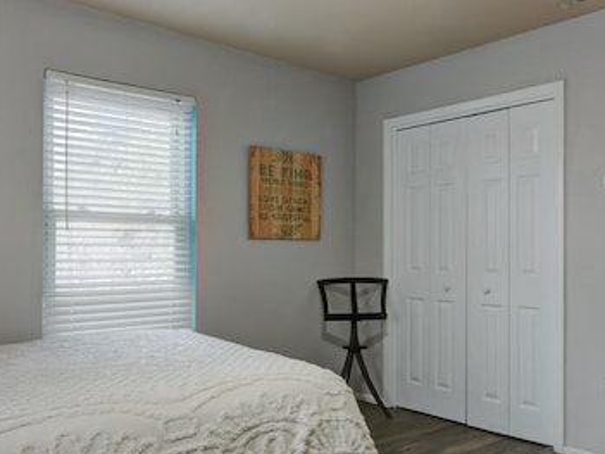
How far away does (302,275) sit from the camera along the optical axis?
4.09m

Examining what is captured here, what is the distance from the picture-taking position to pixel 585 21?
3.19 metres

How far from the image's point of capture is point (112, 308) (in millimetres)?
3184

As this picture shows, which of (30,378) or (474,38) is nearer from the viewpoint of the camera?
(30,378)

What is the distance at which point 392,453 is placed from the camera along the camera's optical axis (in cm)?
318

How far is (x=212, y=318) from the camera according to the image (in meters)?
3.58

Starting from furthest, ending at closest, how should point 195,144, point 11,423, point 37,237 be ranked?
1. point 195,144
2. point 37,237
3. point 11,423

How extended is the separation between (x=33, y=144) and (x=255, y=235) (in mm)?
1437

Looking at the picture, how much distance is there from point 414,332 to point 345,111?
1.77 m

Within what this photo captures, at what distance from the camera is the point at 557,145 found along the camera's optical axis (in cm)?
327

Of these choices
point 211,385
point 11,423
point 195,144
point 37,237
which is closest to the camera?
point 11,423

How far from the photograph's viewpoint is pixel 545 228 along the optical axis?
332 centimetres

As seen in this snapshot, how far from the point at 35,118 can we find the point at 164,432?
6.52ft

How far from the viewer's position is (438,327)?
3907 millimetres

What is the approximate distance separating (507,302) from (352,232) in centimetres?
137

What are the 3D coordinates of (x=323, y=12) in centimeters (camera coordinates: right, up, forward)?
(12, 118, 320)

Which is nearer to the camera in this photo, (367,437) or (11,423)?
(11,423)

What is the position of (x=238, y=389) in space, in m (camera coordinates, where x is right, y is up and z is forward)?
(-0.22, -0.57, 1.96)

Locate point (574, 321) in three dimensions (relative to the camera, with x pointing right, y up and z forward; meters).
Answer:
(1.56, -0.54, 3.16)

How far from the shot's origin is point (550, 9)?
3116 millimetres

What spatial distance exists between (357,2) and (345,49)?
0.70 m

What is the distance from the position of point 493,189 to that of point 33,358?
277 cm

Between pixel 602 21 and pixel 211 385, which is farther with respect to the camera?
pixel 602 21
